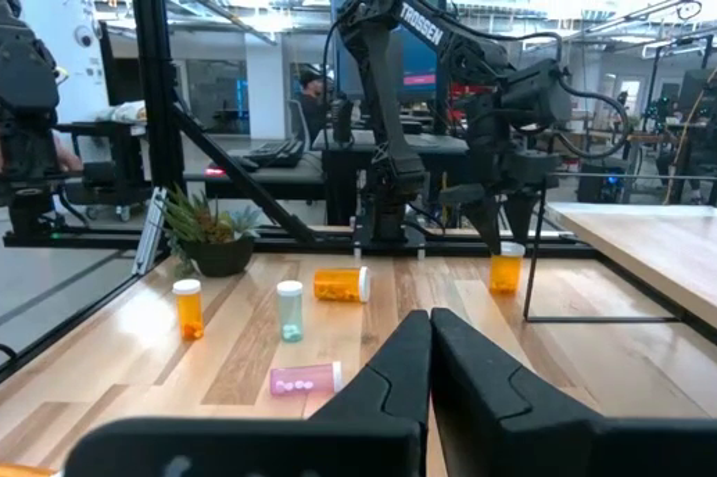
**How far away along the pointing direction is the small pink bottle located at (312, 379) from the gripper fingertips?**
0.263 m

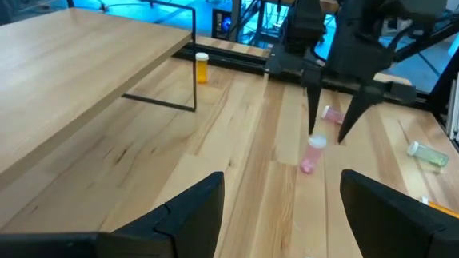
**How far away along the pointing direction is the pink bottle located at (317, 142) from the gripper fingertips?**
0.249 m

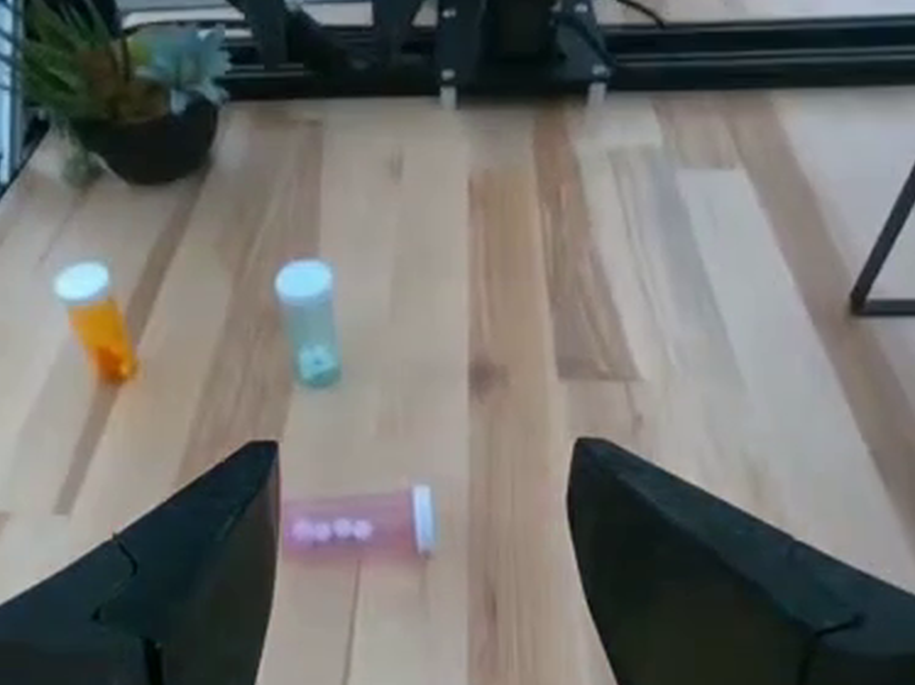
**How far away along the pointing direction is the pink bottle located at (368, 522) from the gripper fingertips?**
0.195 m

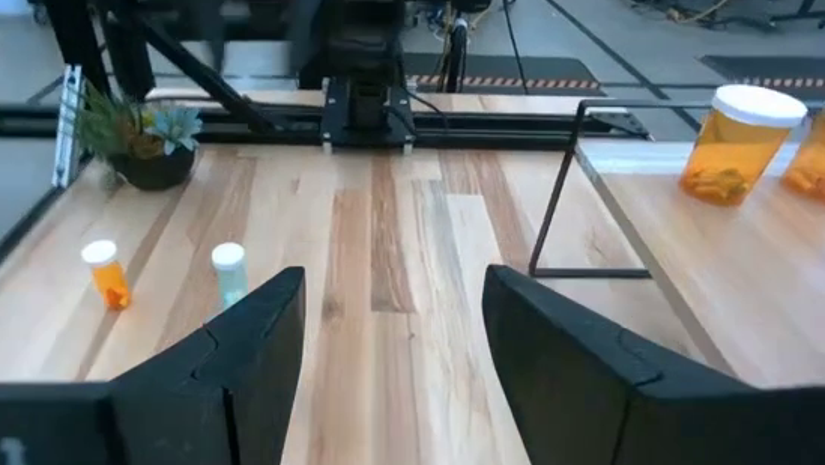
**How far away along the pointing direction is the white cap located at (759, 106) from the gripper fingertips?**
0.196 m

